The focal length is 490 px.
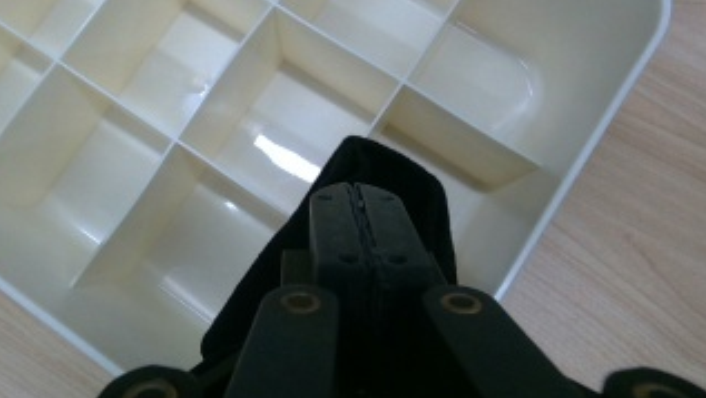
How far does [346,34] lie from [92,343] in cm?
16.8

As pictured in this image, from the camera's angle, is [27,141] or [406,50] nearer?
[27,141]

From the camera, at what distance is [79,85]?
7.40 inches

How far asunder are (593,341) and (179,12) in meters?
0.238

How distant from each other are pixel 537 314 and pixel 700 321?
0.223ft

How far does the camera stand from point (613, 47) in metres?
0.176

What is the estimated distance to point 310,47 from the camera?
0.633ft

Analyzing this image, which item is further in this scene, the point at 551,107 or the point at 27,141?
the point at 551,107

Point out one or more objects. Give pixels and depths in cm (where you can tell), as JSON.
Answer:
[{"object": "soft black cloth", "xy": [399, 176]}, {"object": "white compartment tray", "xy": [653, 18], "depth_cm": 15.6}]

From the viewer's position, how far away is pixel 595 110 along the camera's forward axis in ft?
0.534

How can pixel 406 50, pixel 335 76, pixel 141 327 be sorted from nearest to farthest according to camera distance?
pixel 141 327 < pixel 335 76 < pixel 406 50

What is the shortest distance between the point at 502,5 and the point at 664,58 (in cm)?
8.8

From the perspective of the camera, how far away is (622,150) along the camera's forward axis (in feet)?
0.751

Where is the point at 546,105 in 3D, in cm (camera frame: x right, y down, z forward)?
(8.5, -4.1, 22.2)

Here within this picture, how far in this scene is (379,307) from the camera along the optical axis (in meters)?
0.081

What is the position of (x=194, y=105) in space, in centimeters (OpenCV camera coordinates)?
(-7.4, -4.4, 22.0)

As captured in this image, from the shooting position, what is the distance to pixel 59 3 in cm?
22.5

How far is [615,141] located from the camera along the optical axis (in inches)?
9.03
